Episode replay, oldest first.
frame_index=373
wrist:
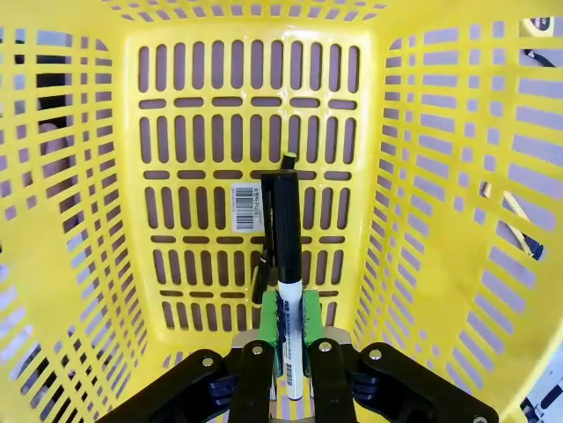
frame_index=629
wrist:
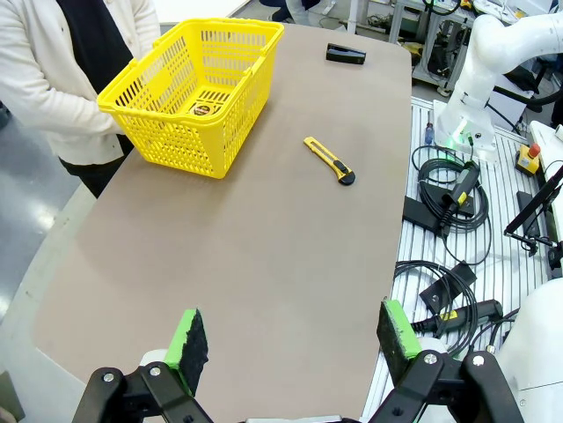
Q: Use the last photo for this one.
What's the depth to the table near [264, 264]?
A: 20.7 inches
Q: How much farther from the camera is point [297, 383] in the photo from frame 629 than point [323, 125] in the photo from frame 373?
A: 7.9 inches
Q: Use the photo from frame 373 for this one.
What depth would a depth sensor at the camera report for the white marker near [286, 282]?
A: 5.4 inches
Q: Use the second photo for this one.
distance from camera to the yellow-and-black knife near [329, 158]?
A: 24.9 inches
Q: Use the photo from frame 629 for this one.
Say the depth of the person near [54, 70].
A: 20.0 inches
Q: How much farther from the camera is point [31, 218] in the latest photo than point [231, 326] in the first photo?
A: 53.1 inches
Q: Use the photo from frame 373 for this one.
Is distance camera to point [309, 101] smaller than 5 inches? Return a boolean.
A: false
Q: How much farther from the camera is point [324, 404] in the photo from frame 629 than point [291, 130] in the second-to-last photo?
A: 7.1 inches
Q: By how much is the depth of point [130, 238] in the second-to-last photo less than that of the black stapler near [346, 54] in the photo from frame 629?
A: 23.5 inches
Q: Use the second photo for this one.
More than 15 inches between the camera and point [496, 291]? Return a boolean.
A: true
